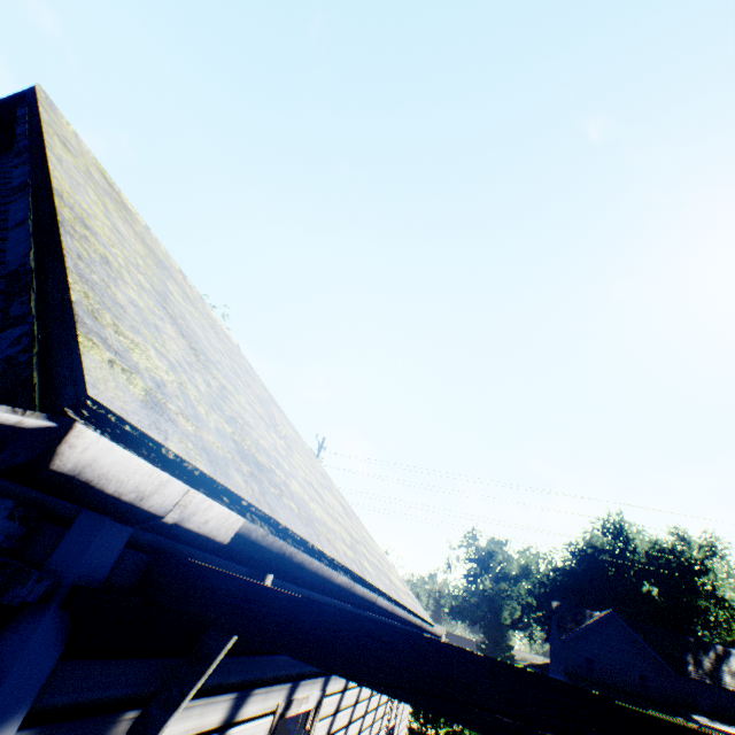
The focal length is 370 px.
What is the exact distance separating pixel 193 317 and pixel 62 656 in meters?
3.59

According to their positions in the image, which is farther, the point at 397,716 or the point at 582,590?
the point at 582,590

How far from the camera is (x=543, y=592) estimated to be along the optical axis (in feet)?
210

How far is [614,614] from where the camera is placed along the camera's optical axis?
42.1 m

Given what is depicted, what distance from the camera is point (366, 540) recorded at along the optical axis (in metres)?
6.64

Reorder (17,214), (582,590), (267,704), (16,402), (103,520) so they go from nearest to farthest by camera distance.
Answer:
(16,402), (103,520), (17,214), (267,704), (582,590)

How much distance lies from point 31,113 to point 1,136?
7.78 feet

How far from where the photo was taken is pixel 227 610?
4.19ft

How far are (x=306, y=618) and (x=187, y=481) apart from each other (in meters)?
0.62

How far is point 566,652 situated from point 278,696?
54239 mm

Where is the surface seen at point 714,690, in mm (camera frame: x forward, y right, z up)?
(37281, 35242, -32796)

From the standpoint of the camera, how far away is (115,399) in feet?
3.43

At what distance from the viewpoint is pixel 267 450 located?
2.90m

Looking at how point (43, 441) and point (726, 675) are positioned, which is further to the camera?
point (726, 675)

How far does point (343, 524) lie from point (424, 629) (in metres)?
3.30

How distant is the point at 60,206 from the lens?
1.91 meters

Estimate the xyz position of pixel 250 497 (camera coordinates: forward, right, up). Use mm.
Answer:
(1646, -522, -584)

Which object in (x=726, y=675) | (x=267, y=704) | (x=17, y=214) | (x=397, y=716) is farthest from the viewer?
(x=726, y=675)

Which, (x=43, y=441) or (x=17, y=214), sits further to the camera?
(x=17, y=214)

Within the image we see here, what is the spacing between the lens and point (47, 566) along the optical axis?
120 cm

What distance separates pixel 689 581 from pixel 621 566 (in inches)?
316

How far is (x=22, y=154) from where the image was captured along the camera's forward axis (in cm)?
310

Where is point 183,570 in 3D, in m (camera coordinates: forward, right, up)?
(1.40, -0.70, -0.77)
